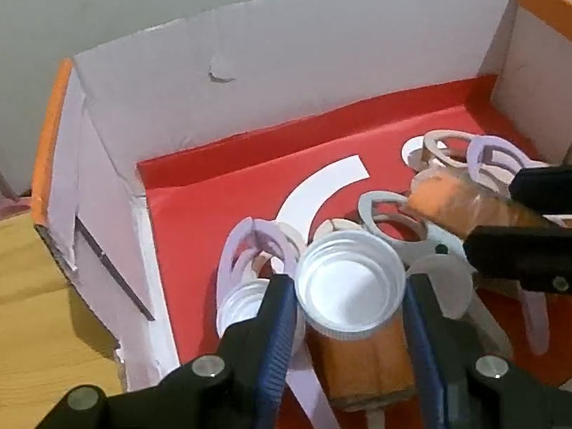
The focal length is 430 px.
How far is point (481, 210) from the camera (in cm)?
14.6
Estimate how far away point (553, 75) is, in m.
0.250
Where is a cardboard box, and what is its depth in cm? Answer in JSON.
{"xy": [283, 107], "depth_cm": 25.0}
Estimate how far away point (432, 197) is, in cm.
15.1
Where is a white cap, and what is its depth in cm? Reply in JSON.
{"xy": [349, 277], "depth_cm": 12.4}
